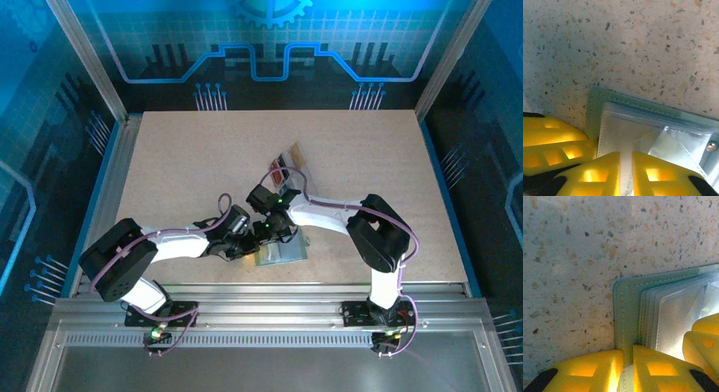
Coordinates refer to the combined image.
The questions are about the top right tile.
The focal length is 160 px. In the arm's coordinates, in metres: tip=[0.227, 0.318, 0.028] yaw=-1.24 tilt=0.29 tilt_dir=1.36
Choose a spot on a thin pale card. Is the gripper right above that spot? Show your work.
Thin pale card: at (626, 163)
Going straight down, the gripper lands at: (628, 152)
Gap right in the image: about -0.002 m
Gap up in the image: about -0.008 m
Image right, in the arm's axes = (cos(yaw), sin(yaw)) = (cos(-1.24), sin(-1.24)) = (0.325, -0.946)
Image up, in the arm's axes = (-sin(yaw), cos(yaw)) = (0.946, 0.325)
Move = gap right * image right + gap up * image up = -0.002 * (0.325, -0.946) + (-0.008) * (0.946, 0.325) = (-0.008, -0.001) m
New position = tip + move = (0.227, 0.318) + (-0.008, -0.001) = (0.219, 0.317) m
Length of the move = sqrt((-0.008)^2 + (-0.001)^2) = 0.008 m
Lined up (within 0.02 m)? 0.008 < 0.02, so yes
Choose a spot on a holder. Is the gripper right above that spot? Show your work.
Holder: at (594, 108)
Going straight down, the gripper lands at: (628, 152)
Gap right in the image: about -0.026 m
Gap up in the image: about 0.023 m
Image right, in the arm's axes = (cos(yaw), sin(yaw)) = (cos(-1.24), sin(-1.24)) = (0.325, -0.946)
Image up, in the arm's axes = (-sin(yaw), cos(yaw)) = (0.946, 0.325)
Move = gap right * image right + gap up * image up = -0.026 * (0.325, -0.946) + 0.023 * (0.946, 0.325) = (0.013, 0.032) m
New position = tip + move = (0.227, 0.318) + (0.013, 0.032) = (0.240, 0.350) m
Length of the move = sqrt(0.013^2 + 0.032^2) = 0.035 m
Lined up (within 0.02 m)? 0.035 >= 0.02, so no
